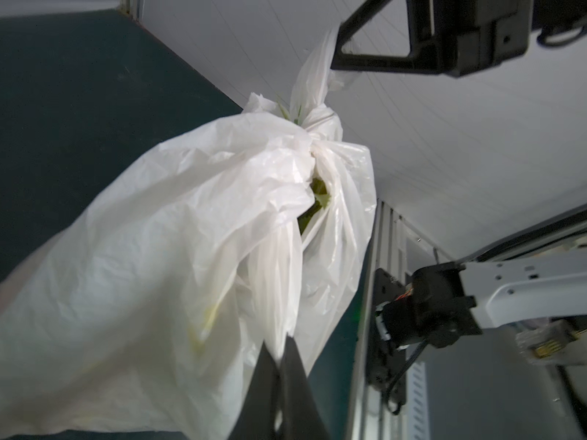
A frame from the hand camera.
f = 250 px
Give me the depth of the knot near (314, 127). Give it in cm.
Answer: 13 cm
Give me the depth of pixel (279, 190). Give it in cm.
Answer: 10 cm
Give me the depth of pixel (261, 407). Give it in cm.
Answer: 6 cm
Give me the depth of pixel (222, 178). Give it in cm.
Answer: 9 cm
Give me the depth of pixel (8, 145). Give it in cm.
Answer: 26 cm
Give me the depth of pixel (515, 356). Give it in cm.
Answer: 59 cm
